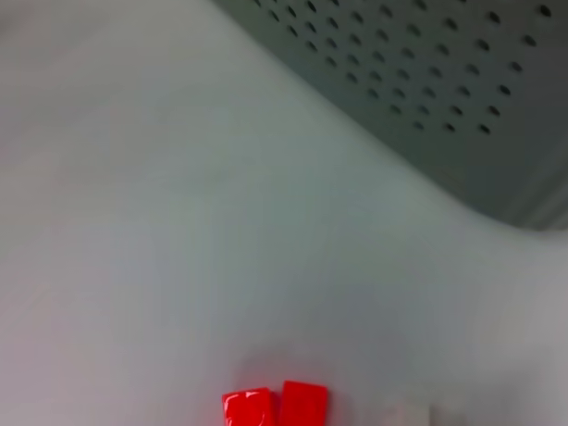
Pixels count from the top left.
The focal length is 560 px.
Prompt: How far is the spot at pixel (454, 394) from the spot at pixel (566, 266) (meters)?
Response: 0.067

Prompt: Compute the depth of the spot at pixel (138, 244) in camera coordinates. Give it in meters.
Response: 0.236

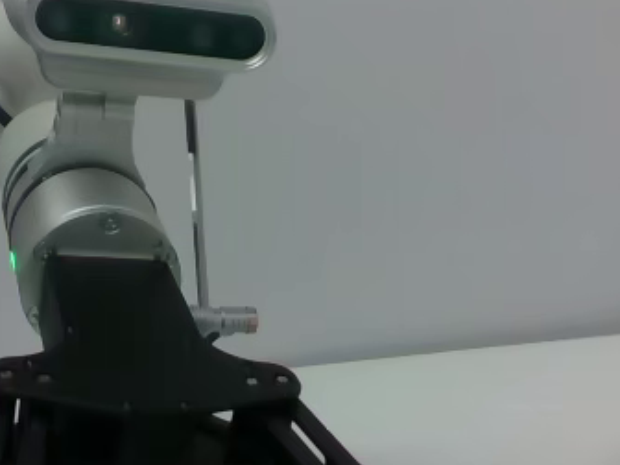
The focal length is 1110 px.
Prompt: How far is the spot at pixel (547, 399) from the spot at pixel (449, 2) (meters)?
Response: 0.302

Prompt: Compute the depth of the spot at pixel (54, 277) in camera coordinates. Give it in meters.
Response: 0.401

